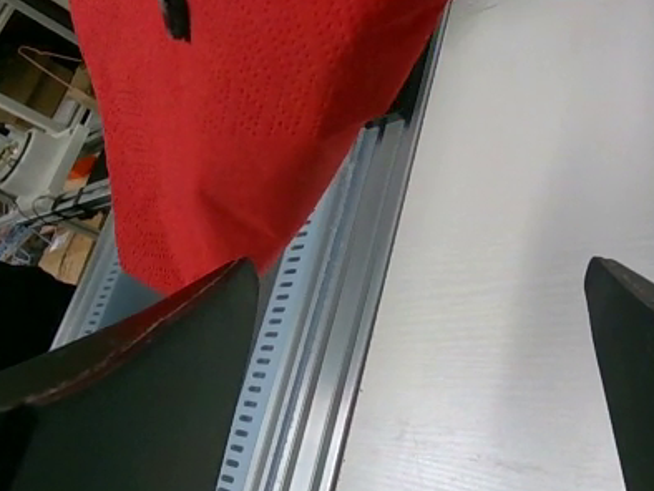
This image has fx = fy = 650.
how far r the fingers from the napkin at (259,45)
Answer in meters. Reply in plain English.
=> That's about 0.063 metres.
